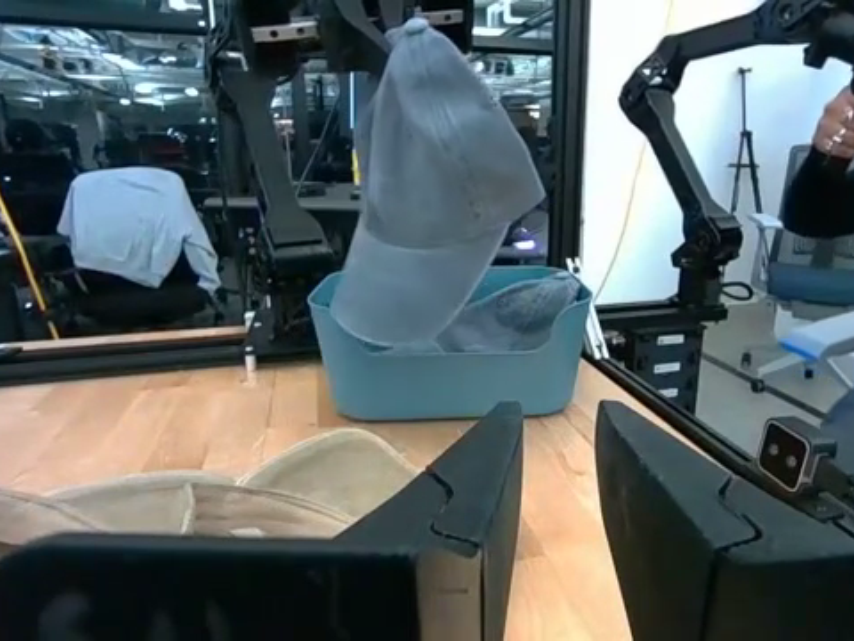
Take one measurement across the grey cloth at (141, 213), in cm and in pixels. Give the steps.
Real size ≈ 61.2 cm
Opposite edges: (137, 283), (145, 167)
Size in pixels = sqrt((145 - 137)^2 + (283 - 167)^2) = 116 px
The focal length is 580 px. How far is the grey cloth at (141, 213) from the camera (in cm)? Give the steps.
Distance = focal length * real size / size in pixels = 580 * 61.2 / 116 = 306.0 cm
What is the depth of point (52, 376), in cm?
66.1
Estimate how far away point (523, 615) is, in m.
0.33
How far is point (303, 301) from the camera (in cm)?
72.1
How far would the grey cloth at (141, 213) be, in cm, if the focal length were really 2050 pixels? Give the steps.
Distance = focal length * real size / size in pixels = 2050 * 61.2 / 116 = 1081.6 cm
